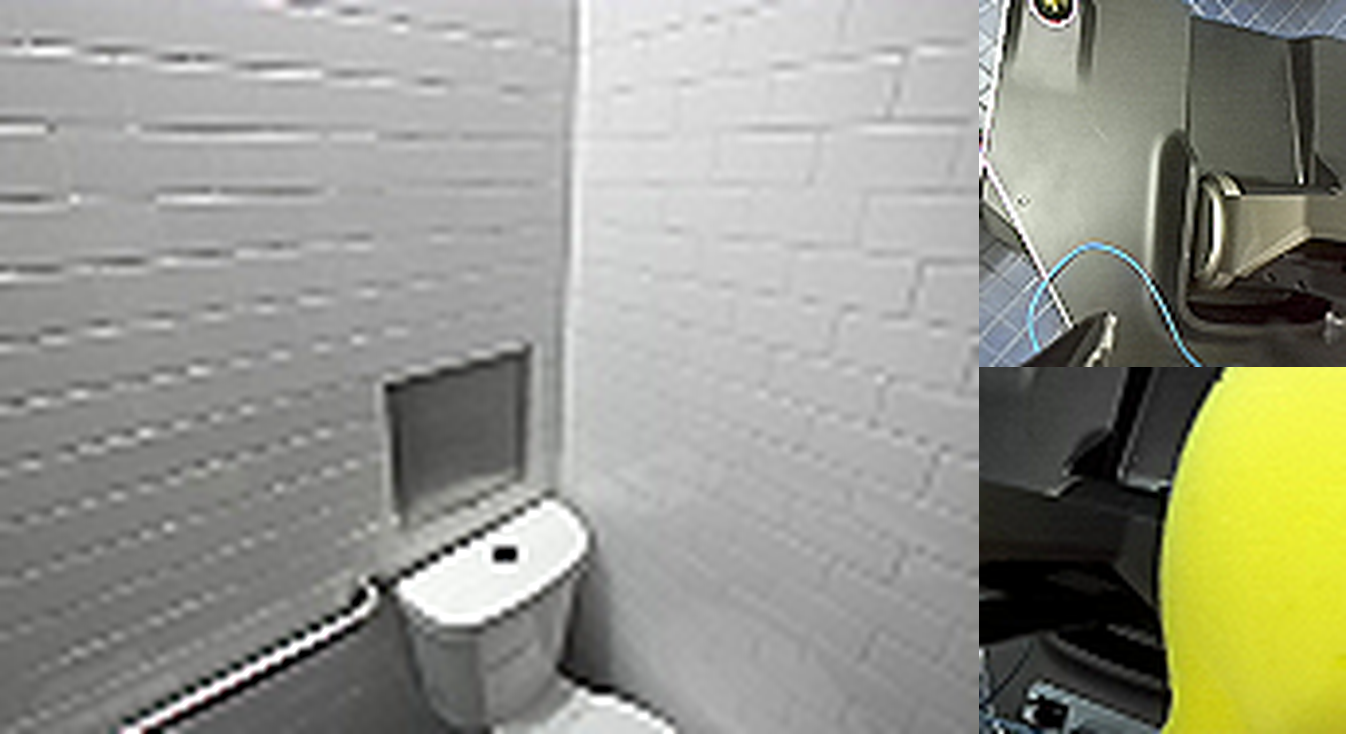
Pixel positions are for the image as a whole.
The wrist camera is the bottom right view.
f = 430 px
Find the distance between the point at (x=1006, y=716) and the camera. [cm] 48.8cm
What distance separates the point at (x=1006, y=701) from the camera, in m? 0.492m
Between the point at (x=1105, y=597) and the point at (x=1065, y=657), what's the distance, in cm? 20.1cm
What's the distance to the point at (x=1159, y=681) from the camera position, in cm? 40.6cm
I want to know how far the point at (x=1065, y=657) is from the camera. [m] 0.459m
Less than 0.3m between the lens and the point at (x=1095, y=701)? No
